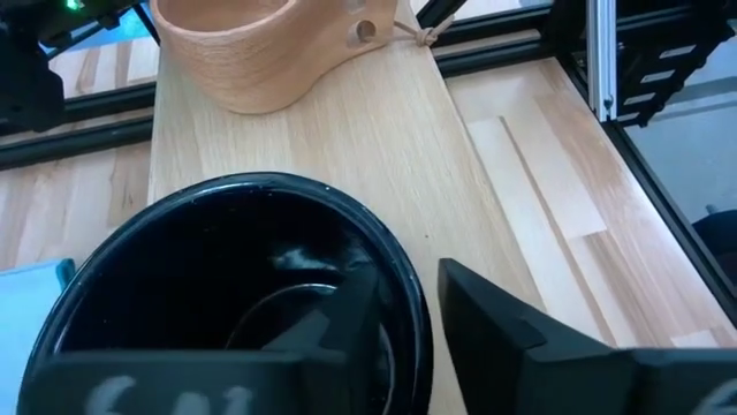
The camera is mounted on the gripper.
Would the black frame rail at pixel [663, 196] mostly fit inside a crop of the image's left half? -> no
If the image were rotated by 180 degrees, would the tan wooden cup at pixel [255, 52] lie to the right or left of the black frame rail at pixel [663, 196]? -> right
Were the two exactly the same model, which would appear tinier in this gripper's view, the black frame rail at pixel [663, 196] or the tan wooden cup at pixel [255, 52]? -> the black frame rail
If they were exactly equal in size, which would fill more of the frame: the tan wooden cup at pixel [255, 52] or the black frame rail at pixel [663, 196]? -> the tan wooden cup
